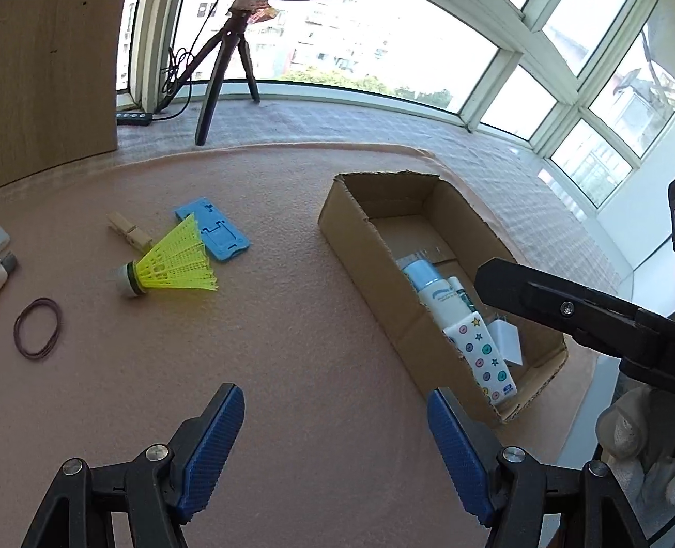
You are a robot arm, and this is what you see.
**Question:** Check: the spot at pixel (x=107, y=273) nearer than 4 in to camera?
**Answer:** No.

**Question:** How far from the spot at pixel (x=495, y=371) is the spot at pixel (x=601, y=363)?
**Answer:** Best guess: 15.2 in.

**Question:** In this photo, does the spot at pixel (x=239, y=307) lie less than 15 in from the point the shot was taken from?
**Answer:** Yes.

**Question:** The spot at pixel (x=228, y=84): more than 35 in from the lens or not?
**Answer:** No.

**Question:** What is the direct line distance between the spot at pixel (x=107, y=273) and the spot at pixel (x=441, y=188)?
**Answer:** It comes to 14.6 in.

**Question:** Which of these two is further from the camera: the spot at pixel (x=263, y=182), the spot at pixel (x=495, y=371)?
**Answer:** It's the spot at pixel (x=263, y=182).

